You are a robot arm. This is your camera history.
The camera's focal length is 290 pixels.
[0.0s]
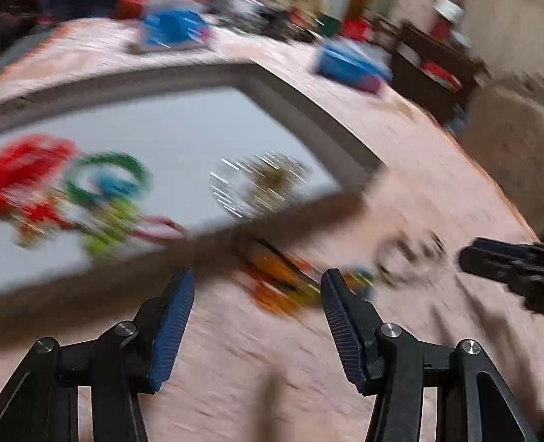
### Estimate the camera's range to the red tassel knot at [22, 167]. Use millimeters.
167

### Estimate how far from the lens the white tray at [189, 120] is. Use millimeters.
263

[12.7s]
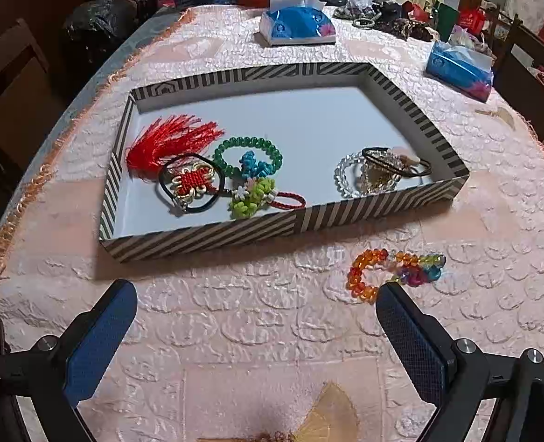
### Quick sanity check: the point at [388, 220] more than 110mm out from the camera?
Yes.

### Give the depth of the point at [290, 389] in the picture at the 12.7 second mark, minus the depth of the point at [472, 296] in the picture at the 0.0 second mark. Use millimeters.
-38

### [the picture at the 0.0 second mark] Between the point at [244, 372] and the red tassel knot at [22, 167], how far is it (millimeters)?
229

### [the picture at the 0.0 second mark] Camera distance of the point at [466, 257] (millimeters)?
167

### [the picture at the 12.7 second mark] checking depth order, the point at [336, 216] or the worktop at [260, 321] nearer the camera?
worktop at [260, 321]

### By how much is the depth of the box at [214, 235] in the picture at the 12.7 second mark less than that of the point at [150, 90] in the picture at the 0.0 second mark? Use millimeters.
72

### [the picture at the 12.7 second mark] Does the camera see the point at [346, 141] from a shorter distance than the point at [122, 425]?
No.

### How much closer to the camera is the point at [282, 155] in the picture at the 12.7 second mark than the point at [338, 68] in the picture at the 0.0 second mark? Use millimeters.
157

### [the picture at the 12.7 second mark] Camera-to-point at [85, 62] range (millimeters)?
615

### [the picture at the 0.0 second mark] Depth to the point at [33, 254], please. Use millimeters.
135

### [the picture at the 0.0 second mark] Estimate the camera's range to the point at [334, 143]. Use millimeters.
260

